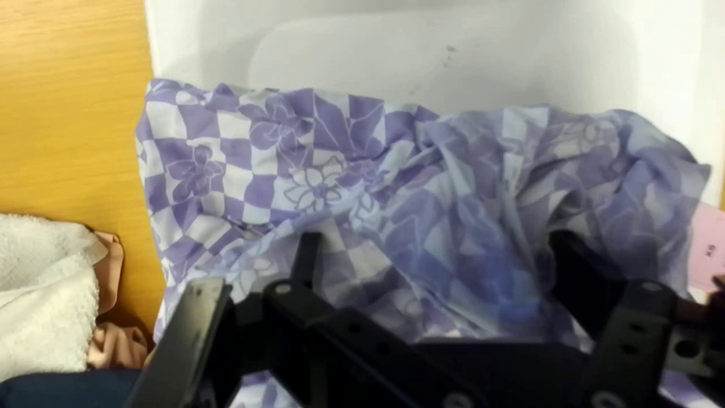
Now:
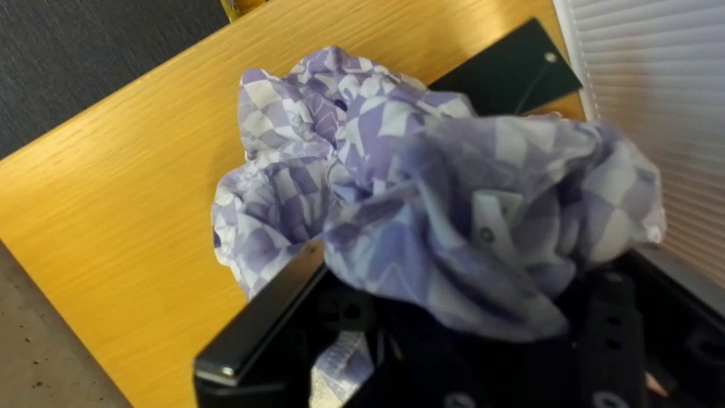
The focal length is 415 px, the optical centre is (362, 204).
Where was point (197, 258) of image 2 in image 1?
out of view
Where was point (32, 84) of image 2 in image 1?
out of view
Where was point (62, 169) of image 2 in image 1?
out of view
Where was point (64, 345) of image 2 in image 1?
out of view
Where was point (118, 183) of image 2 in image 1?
out of view
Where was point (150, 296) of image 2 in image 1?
out of view
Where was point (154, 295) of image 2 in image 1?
out of view
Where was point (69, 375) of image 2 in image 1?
out of view
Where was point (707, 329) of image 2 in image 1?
on the gripper
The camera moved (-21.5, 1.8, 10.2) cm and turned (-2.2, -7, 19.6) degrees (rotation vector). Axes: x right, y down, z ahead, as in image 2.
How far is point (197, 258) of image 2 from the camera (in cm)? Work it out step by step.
Match in image 1: out of view, so can't triangulate
Depth by eye ≈ 30.0 cm
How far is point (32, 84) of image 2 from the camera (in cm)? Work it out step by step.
Match in image 1: out of view, so can't triangulate
Depth by eye ≈ 100.3 cm
